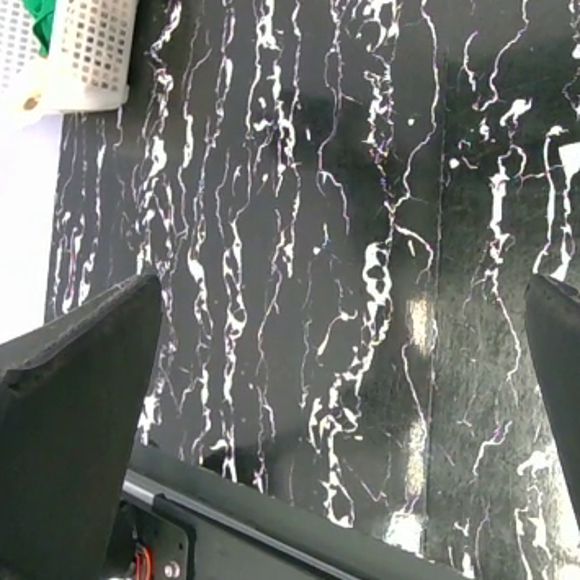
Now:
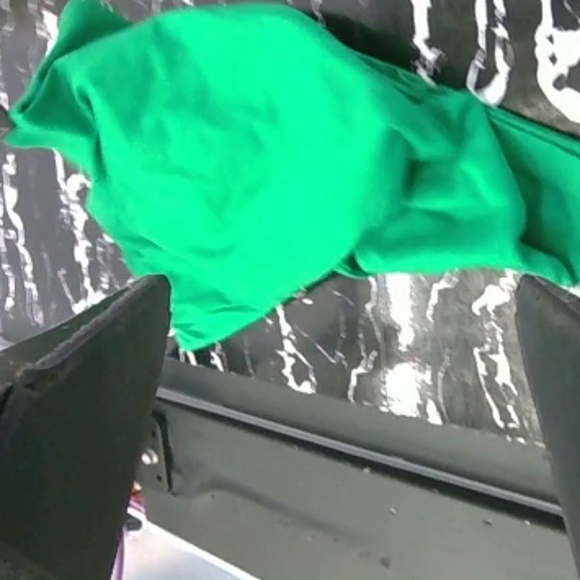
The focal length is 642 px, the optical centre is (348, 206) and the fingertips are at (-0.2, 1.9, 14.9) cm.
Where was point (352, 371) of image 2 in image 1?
[393, 513]
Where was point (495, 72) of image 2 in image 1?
[560, 262]
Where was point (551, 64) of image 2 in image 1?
out of view
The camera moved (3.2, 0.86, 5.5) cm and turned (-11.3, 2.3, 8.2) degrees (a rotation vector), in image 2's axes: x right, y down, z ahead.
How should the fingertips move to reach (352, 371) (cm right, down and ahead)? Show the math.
Match in image 1: (393, 513)
Lens distortion: small
Without the rotation = (393, 513) rotated by (11.3, -2.3, -8.2) degrees = (397, 362)
Disparity in x = 397 - 352 = 45 px
Pixels from centre = 397 - 348 = 49 px
Depth = (focal length * move right - pixels from centre * move ahead) / disparity = (642 * 3.2 - 49 * 5.5) / 45 = (2054.4 - 269.5) / 45 = 1784.9 / 45 = 39.7 cm
Right of the camera = (x - centre x) * depth / focal length = (352 - 348) * 39.7 / 642 = 0.2 cm
Down from the camera = (y - centre y) * depth / focal length = (371 - 206) * 39.7 / 642 = 10.2 cm
From the fingertips = (right, down, depth) - fingertips = (0.2, 10.2, 39.7) - (-0.2, 1.9, 14.9) = (0.4, 8.3, 24.8) cm
Would the fingertips close on that exact spot? no
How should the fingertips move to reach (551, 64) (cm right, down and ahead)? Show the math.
Match in image 1: out of view, so can't triangulate
Depth by eye ≈ 29.9 cm
Right of the camera = (x - centre x) * depth / focal length = (551 - 348) * 29.9 / 642 = 9.5 cm
Down from the camera = (y - centre y) * depth / focal length = (64 - 206) * 29.9 / 642 = -6.6 cm
From the fingertips = (right, down, depth) - fingertips = (9.5, -6.6, 29.9) - (-0.2, 1.9, 14.9) = (9.7, -8.5, 15.0) cm
Would the fingertips close on that exact spot? no
